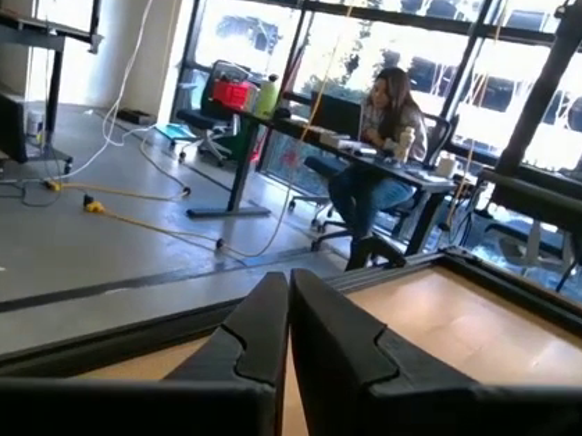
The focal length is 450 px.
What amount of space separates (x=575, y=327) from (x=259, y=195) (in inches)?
120.74

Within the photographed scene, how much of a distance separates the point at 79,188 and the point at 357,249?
8.352ft

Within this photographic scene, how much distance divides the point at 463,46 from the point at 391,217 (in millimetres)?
1381

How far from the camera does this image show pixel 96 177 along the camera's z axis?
10.051ft

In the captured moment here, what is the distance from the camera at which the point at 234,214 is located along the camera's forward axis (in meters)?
3.135

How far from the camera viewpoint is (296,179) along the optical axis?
3.863 metres

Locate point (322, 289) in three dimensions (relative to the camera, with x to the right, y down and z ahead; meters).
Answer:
(0.006, 0.014, 0.092)

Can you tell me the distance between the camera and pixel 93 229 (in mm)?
2329

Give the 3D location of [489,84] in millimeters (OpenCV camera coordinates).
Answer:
(1318, -901, 3162)

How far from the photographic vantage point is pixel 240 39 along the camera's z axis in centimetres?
428.7

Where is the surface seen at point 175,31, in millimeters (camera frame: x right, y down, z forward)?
(-1213, -1962, 4567)

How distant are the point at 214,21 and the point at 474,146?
2799 millimetres

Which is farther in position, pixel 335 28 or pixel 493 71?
pixel 335 28

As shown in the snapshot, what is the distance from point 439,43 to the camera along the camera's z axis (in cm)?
327.6

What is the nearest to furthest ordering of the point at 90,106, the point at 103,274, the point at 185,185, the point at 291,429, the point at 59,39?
the point at 291,429, the point at 103,274, the point at 59,39, the point at 185,185, the point at 90,106

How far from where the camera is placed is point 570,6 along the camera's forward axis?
103.9 centimetres

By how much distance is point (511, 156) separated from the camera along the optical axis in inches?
44.65

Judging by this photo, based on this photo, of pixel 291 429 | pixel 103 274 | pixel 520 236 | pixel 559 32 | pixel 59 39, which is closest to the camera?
pixel 291 429

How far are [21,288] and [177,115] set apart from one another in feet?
9.826

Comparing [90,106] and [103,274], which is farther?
[90,106]

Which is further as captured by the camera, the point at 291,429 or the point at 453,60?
the point at 453,60

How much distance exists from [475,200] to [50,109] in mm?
2687

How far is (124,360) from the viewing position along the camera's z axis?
1.153 feet
